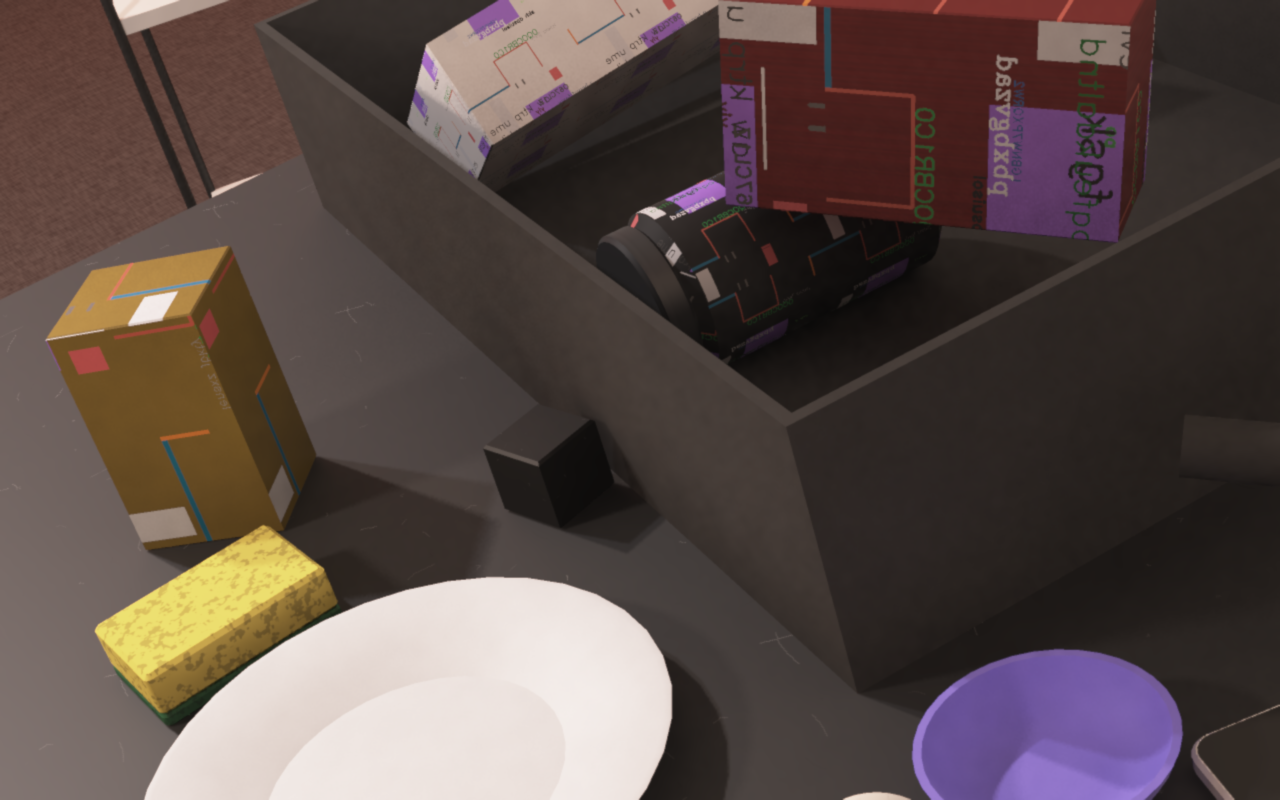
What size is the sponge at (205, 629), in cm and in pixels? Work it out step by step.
True size: about 9.1 cm
Opposite edges: (124, 682), (313, 561)
Apparent size = sqrt((313 - 124)^2 + (682 - 561)^2) = 224 px
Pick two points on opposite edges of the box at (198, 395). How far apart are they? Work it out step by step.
True size: about 9.1 cm
Opposite edges: (93, 439), (278, 363)
Apparent size = sqrt((278 - 93)^2 + (439 - 363)^2) = 200 px
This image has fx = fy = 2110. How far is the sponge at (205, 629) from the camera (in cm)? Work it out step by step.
Distance from the camera = focal length * true size / apparent size = 2110 * 9.1 / 224 = 85.7 cm
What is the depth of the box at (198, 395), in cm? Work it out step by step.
Distance from the camera = focal length * true size / apparent size = 2110 * 9.1 / 200 = 96.0 cm
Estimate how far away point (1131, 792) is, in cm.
68.6
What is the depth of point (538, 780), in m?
0.769
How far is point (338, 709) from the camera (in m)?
0.834
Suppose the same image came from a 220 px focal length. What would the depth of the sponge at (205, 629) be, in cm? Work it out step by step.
Distance from the camera = focal length * true size / apparent size = 220 * 9.1 / 224 = 8.9 cm
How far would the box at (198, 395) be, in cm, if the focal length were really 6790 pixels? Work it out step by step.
Distance from the camera = focal length * true size / apparent size = 6790 * 9.1 / 200 = 308.9 cm
